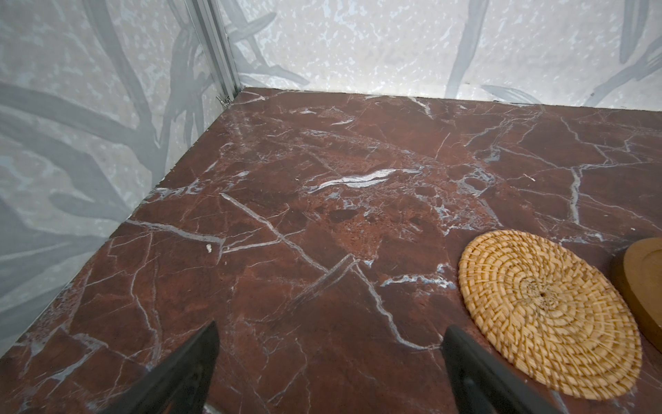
distance camera the surface at (220,159)
Use inches. Roughly is fine.
11 inches
distance camera the surface at (581,389)
Use inches. Roughly is fine.
5 inches
distance camera the surface at (543,148)
Use inches. Roughly is fine.
11 inches
distance camera the surface at (258,309)
Use inches. Roughly is fine.
7 inches
distance camera the surface at (510,121)
Use inches. Roughly is fine.
12 inches
distance camera the surface at (314,197)
Use inches. Roughly is fine.
9 inches
